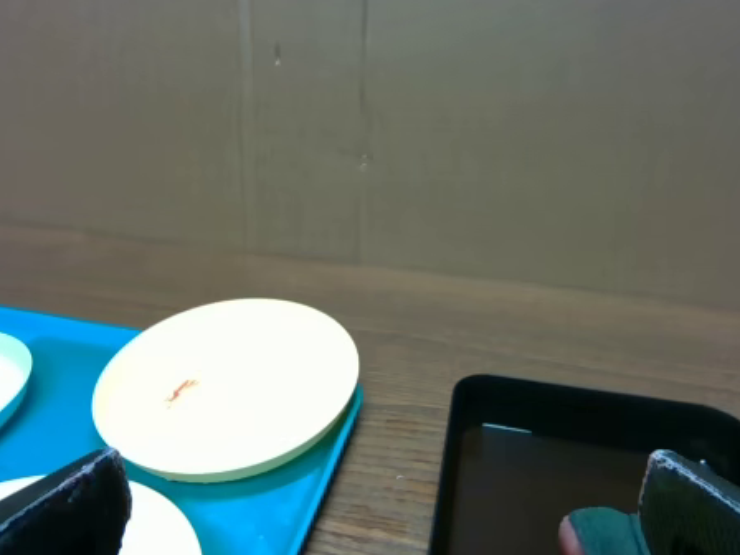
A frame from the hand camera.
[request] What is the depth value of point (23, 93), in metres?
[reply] It's roughly 0.697 m from the lens.
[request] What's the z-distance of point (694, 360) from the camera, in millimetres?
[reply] Looks like 476 mm.
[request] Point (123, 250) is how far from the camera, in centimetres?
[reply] Close to 68.9 cm.
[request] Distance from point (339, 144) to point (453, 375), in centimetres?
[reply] That's roughly 30.8 cm.
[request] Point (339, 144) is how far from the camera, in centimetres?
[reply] The depth is 61.9 cm.
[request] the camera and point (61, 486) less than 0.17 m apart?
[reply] Yes.
